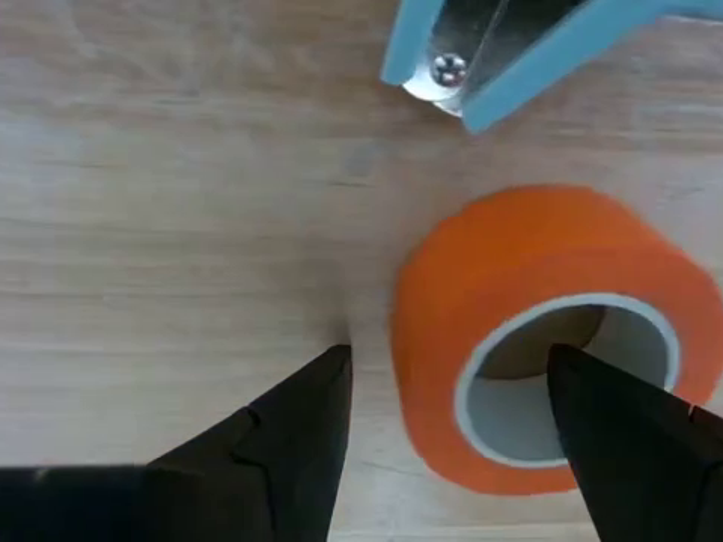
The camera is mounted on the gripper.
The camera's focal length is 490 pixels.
Trimming the image from the top edge downward, which of the light blue stapler remover or the orange tape roll stays visible longer?
the orange tape roll
If the arm reached for the image centre instead of the light blue stapler remover, which way would it need to shift to reach the light blue stapler remover, left or right?
right
If pixels are streamed from the bottom row upward, does the light blue stapler remover arrive before the orange tape roll?
no
